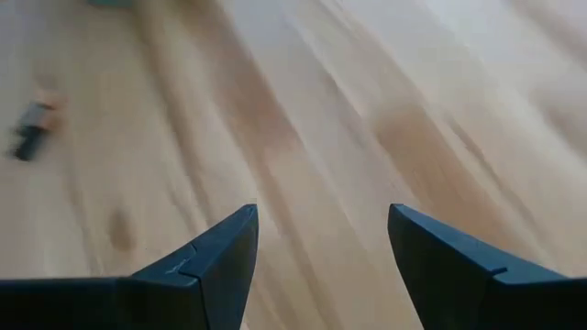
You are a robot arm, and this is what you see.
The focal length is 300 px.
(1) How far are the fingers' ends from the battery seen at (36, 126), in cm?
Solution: approx. 28.4 centimetres
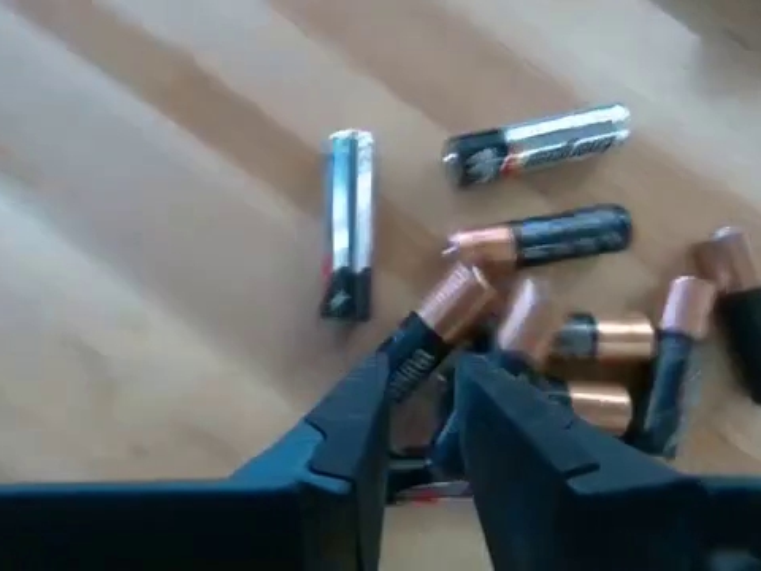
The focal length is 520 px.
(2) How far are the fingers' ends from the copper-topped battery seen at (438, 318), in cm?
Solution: approx. 2.8 centimetres
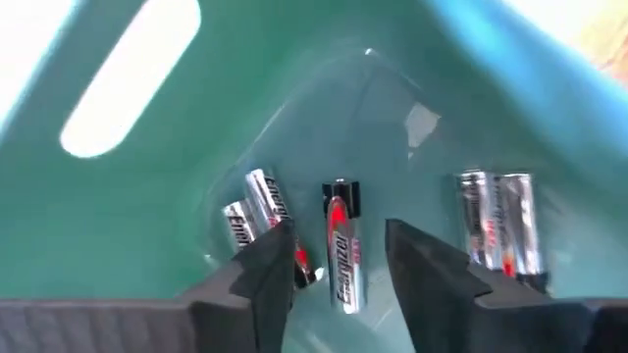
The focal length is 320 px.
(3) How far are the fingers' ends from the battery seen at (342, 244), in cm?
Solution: approx. 1.1 centimetres
